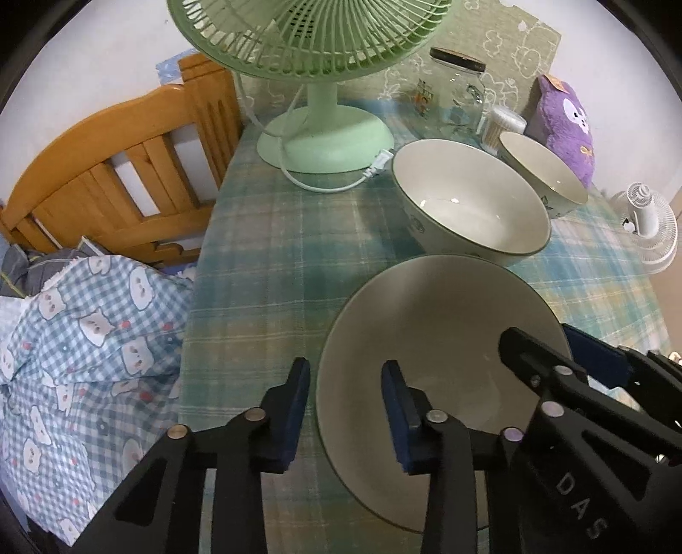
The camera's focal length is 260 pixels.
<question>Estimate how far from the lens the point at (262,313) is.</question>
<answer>181 mm</answer>
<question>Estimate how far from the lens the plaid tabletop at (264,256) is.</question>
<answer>204 mm</answer>
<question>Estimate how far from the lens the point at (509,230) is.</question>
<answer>187 mm</answer>
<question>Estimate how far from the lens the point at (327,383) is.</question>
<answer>97 mm</answer>
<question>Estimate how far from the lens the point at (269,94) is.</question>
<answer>317 mm</answer>
